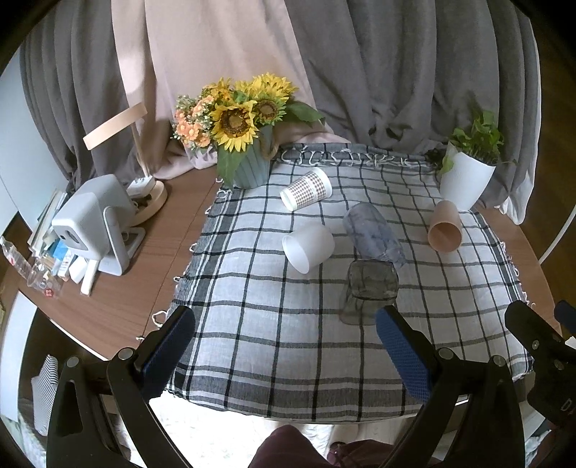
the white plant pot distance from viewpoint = 38.1 cm
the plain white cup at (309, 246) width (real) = 8.2 cm
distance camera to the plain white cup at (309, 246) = 32.5 cm
